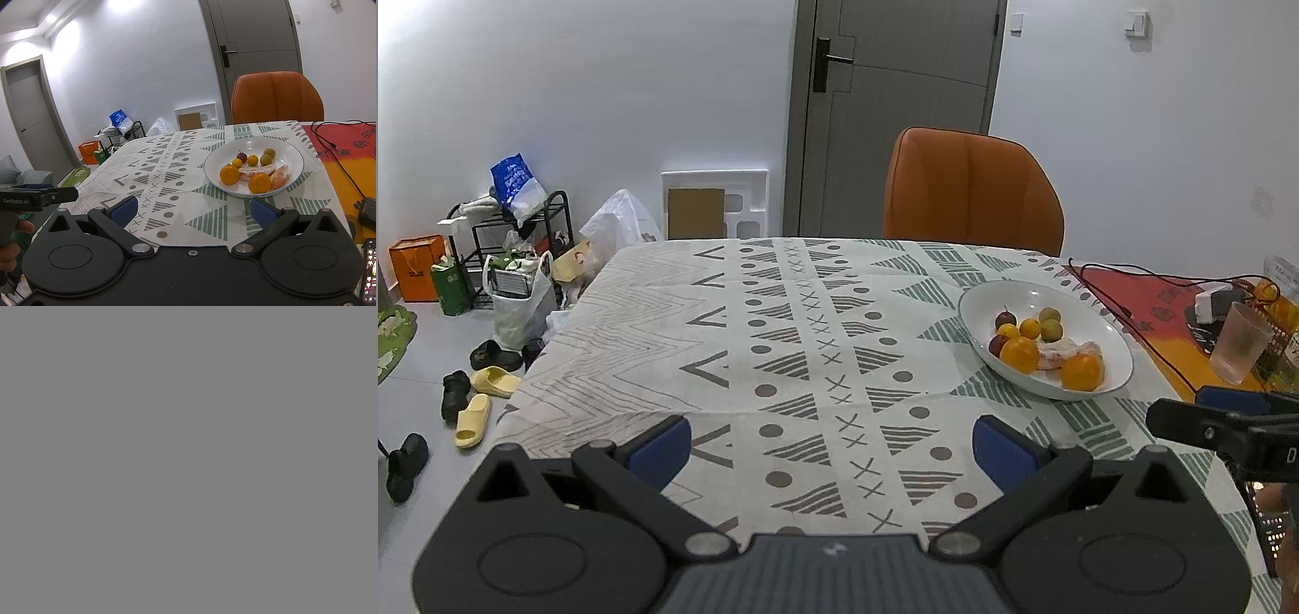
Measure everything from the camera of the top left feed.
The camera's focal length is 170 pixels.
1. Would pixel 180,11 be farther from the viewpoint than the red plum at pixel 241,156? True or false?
True
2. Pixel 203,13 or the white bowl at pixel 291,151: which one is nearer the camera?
The white bowl at pixel 291,151
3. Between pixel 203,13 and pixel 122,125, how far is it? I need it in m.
1.533 meters
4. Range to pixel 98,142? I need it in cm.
221.6 centimeters
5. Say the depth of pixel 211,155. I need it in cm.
39.8 centimeters
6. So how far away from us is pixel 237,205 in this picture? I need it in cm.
29.6 centimeters
